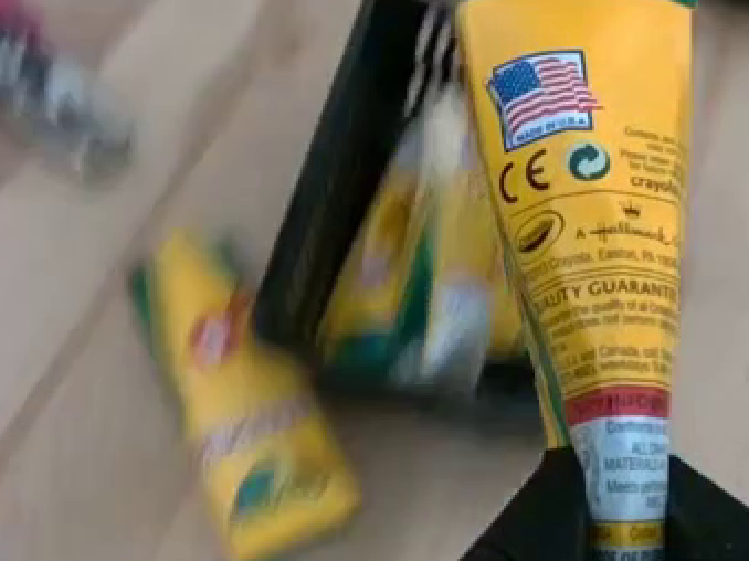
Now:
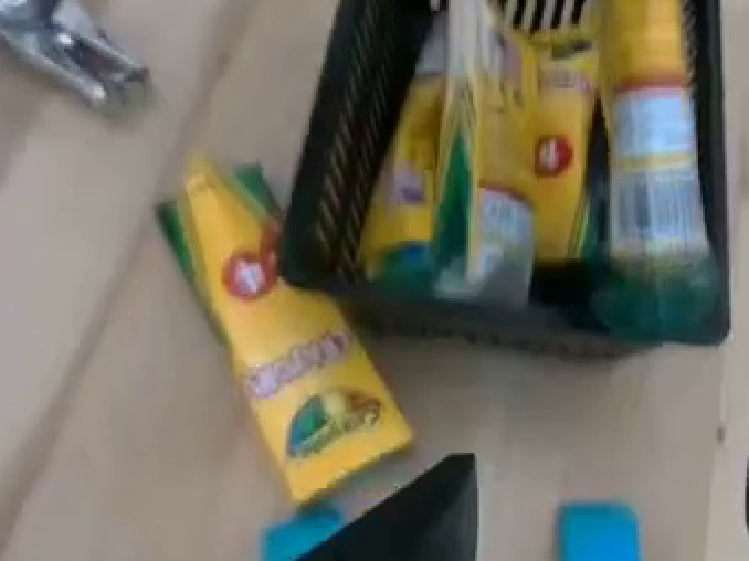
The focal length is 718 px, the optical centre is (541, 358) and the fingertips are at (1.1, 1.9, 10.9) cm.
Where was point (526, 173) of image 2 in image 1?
[483, 272]
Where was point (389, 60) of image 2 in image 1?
[364, 157]
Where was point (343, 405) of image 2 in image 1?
[293, 472]
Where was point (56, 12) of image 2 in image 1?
[43, 78]
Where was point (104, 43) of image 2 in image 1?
[85, 113]
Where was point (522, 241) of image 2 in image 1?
[475, 334]
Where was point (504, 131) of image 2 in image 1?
[467, 232]
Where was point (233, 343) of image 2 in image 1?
[188, 406]
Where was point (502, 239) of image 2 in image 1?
[457, 330]
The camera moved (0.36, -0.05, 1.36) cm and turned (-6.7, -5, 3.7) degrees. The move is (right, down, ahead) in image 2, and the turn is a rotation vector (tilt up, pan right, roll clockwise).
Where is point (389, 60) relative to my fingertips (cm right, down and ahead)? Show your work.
In image 1: (364, 157)
Lens distortion: small
With the camera's turn undone = (364, 157) rotated by (6.7, 5, -3.7) degrees = (408, 78)
Disparity in x = 408 − 389 = 19 px
Pixels from centre = 408 − 541 = -133 px
Depth = (focal length × move right − pixels from centre × move ahead) / disparity = (718 × 0.36 − (-133) × 1.36) / 19 = (258.48 − (-180.88)) / 19 = 439.36 / 19 = 23.1 cm
Right of the camera = (x − centre x) × depth / focal length = (389 − 541) × 23.1 / 718 = -4.9 cm
Down from the camera = (y − centre y) × depth / focal length = (60 − 358) × 23.1 / 718 = -9.6 cm
From the fingertips = (right, down, depth) − fingertips = (-4.9, -9.6, 23.1) − (1.1, 1.9, 10.9) = (-6.0, -11.5, 12.2) cm
Is that point where the fingertips would close? no
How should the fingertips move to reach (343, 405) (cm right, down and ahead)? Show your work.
In image 1: (293, 472)
Lens distortion: small
With the camera's turn undone = (293, 472) rotated by (6.7, 5, -3.7) degrees = (369, 398)
Disparity in x = 369 − 343 = 26 px
Pixels from centre = 369 − 541 = -172 px
Depth = (focal length × move right − pixels from centre × move ahead) / disparity = (718 × 0.36 − (-172) × 1.36) / 26 = (258.48 − (-233.92)) / 26 = 492.4 / 26 = 18.9 cm
Right of the camera = (x − centre x) × depth / focal length = (343 − 541) × 18.9 / 718 = -5.2 cm
Down from the camera = (y − centre y) × depth / focal length = (405 − 358) × 18.9 / 718 = 1.2 cm
From the fingertips = (right, down, depth) − fingertips = (-5.2, 1.2, 18.9) − (1.1, 1.9, 10.9) = (-6.3, -0.7, 8.0) cm
Is that point where the fingertips would close? no
